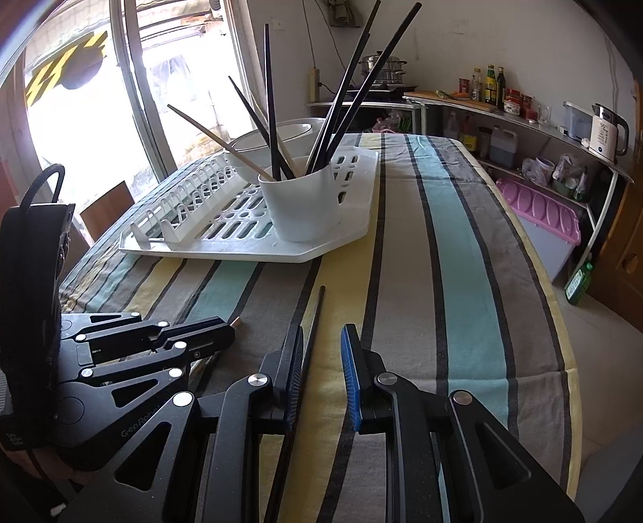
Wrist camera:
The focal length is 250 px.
Question: Pick the farther one: the surface at 466,133 or the surface at 197,423.
Answer: the surface at 466,133

Question: Would you say the surface at 426,184 or the surface at 286,450 is farther from the camera?
Answer: the surface at 426,184

Question: Which sits further from the lens, the surface at 371,397 or the surface at 467,229?
Answer: the surface at 467,229

Question: What's the distance from my viewpoint to the surface at 286,406 in millimetres? A rough figure will do.
Answer: 71 mm

Question: need distance the surface at 467,229 to the surface at 371,397
Use millimetres. A rough figure will do.
Answer: 217 mm

